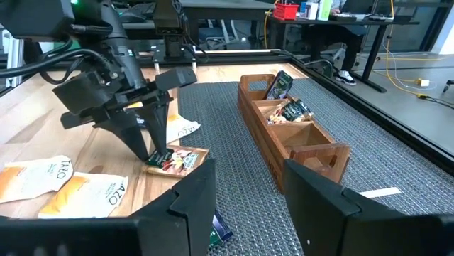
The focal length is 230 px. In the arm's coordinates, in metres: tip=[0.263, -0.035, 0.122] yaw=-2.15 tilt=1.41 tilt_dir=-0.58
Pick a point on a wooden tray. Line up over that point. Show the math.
Wooden tray: at (292, 137)
Where the gripper would land: below the image
Error right in the image ≈ 0.080 m
Error up in the image ≈ 0.199 m
Image right, in the arm's axes = (cos(yaw), sin(yaw)) = (cos(-2.15), sin(-2.15)) = (-0.547, -0.837)
Image up, in the arm's axes = (-sin(yaw), cos(yaw)) = (0.837, -0.547)
Move = error right × image right + error up × image up = 0.080 × (-0.547, -0.837) + 0.199 × (0.837, -0.547) = (0.123, -0.176) m
Target = tip + move = (0.263, -0.035) + (0.123, -0.176) = (0.386, -0.211) m
Distance to move = √(0.123² + (-0.176)²) = 0.215 m
Lined up before the move (within 0.02 m)? 0.215 ≥ 0.02, so no
